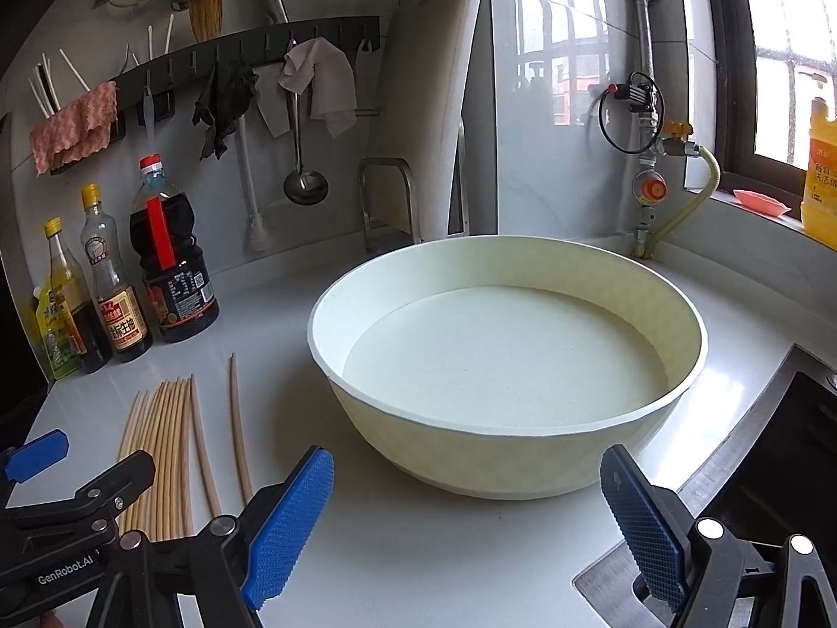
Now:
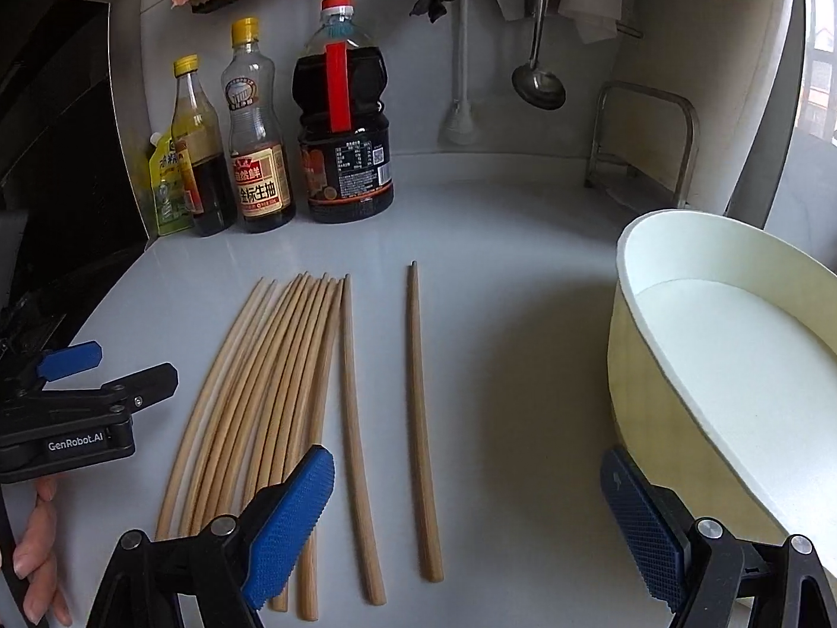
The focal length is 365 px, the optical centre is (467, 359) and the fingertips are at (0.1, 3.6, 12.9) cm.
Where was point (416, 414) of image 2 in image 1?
[242, 471]
